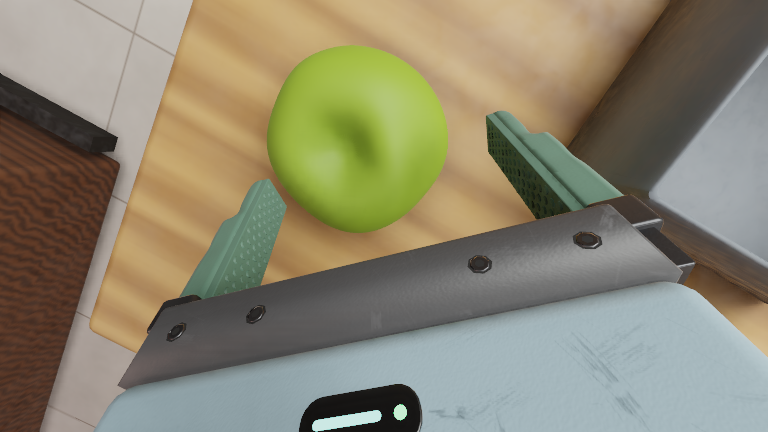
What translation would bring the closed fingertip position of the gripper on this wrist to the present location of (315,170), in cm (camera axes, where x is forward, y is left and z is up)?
(2.8, 3.8, 0.1)

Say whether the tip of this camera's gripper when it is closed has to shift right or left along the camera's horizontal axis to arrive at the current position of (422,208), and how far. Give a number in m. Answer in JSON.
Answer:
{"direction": "right", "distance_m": 0.036}

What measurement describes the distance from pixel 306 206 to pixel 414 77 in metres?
0.104

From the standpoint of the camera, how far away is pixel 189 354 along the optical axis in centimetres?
6.3

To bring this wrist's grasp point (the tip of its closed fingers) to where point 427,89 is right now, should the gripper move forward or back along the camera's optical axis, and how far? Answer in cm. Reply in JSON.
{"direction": "forward", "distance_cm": 2.2}

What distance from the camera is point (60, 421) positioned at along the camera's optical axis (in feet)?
4.791

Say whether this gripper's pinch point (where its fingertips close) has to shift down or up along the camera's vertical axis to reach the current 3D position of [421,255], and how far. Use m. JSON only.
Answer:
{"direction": "down", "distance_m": 0.035}

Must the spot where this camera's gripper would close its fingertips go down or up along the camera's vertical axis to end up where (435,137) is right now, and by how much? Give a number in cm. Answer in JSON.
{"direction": "up", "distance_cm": 2.1}

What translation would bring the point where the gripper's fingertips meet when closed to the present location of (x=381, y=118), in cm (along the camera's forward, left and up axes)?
(0.8, -0.2, 2.6)

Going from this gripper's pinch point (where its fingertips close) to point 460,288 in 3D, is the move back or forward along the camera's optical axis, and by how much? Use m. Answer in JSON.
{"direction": "back", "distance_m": 0.094}

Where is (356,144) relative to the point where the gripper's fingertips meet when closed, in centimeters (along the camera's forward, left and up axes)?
(2.5, 1.3, 1.6)

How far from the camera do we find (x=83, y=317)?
1.301m

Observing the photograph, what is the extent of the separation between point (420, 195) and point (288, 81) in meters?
0.104

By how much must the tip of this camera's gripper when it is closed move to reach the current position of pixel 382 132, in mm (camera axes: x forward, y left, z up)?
(10, -3, 20)

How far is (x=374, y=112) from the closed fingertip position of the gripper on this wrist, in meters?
0.030

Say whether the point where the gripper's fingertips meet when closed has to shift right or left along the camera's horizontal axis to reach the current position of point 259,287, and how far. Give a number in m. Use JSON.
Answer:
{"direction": "left", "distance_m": 0.027}

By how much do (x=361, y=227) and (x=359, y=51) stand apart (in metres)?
0.104

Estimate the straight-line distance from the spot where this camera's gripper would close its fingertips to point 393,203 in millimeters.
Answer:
34

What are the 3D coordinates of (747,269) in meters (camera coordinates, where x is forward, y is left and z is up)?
(0.164, -0.204, -0.030)

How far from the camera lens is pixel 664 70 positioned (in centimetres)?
16.9
